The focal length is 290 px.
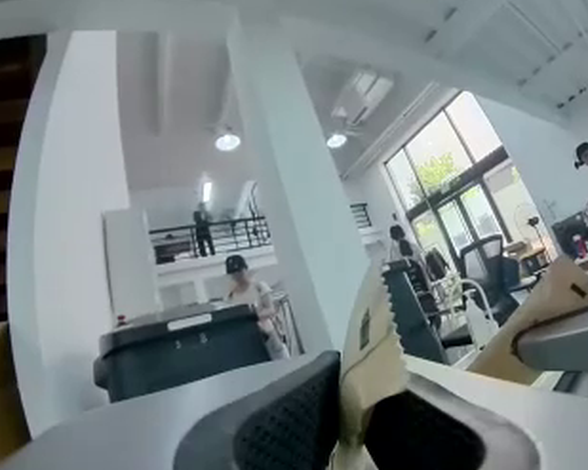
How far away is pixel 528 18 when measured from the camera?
5.356 feet

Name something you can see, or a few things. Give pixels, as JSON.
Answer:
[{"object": "sleeve", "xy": [372, 332]}]

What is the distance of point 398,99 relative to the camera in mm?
4731

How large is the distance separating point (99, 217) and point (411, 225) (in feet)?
18.319

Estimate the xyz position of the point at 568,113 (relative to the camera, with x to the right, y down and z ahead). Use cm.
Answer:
(438.6, -195.7, 311.3)

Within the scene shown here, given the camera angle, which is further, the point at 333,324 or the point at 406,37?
the point at 406,37

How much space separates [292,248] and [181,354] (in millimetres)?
476

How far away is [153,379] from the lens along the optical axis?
2.616 feet

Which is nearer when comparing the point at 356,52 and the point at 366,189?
the point at 356,52

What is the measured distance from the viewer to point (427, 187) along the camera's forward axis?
5.633m

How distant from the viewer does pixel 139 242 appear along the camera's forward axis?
1857 mm

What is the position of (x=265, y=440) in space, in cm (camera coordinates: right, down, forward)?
(-1.0, 5.9, 7.4)

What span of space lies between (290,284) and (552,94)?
4.709 metres

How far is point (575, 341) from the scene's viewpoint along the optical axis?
0.323 feet

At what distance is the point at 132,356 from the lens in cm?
80.0

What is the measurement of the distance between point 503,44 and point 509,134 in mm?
2874

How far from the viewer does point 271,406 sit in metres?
0.078
